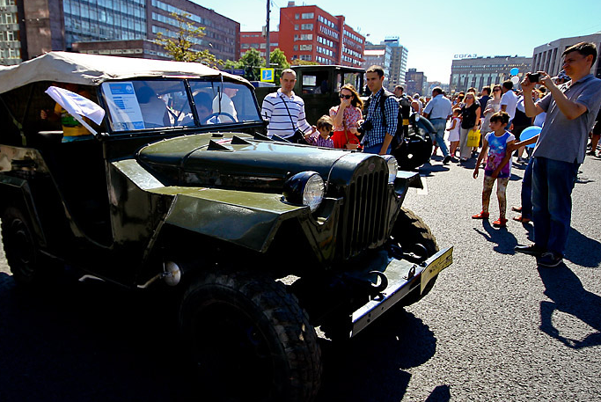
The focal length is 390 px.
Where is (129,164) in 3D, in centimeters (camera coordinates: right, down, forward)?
(-123, -27, 281)

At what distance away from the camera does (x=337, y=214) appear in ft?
7.60

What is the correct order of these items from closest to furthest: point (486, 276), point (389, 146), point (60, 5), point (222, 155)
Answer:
point (222, 155)
point (486, 276)
point (389, 146)
point (60, 5)

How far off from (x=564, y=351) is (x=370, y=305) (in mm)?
1681

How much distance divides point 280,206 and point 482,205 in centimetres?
494

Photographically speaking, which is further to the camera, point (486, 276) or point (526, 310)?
point (486, 276)

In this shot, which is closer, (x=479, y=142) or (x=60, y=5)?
(x=479, y=142)

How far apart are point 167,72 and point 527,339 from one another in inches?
141

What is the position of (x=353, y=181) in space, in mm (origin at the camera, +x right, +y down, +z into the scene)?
(322, -121, 2370)

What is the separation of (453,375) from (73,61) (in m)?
3.55

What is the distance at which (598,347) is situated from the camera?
2828 millimetres

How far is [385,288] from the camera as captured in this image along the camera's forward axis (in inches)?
89.4

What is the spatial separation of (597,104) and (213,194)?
371 centimetres

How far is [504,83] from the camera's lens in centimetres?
978

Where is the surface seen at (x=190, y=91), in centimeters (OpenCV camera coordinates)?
(-97, -97, 341)

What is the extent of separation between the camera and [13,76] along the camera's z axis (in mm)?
3388

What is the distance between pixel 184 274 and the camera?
7.62 ft

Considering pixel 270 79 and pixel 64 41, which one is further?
pixel 64 41

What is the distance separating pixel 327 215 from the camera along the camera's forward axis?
224cm

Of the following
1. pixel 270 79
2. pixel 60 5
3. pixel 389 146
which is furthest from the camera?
pixel 60 5

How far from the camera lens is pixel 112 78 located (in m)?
2.89

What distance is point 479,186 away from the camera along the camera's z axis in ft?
25.6

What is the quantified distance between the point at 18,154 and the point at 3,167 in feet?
1.37
